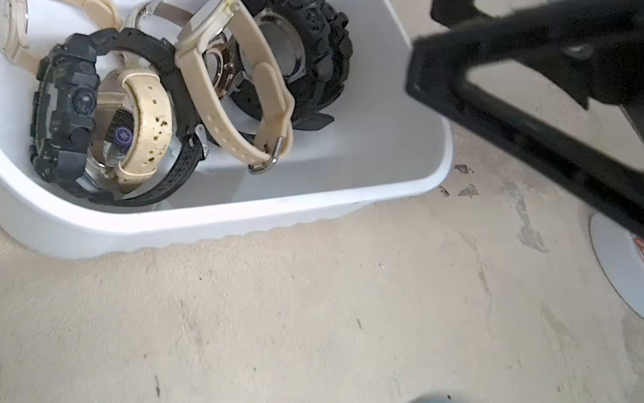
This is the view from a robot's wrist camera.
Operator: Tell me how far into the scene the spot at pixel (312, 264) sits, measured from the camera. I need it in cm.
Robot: Looks like 27.1 cm.
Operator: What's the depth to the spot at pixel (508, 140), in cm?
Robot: Somewhere near 14.9 cm.
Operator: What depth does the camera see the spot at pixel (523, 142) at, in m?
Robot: Its depth is about 0.149 m.
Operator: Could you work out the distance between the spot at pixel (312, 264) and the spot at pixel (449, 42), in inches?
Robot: Somewhere around 5.9 in.
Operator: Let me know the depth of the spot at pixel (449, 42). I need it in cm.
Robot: That's 14.4 cm.
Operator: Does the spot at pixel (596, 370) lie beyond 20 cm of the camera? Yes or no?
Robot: yes
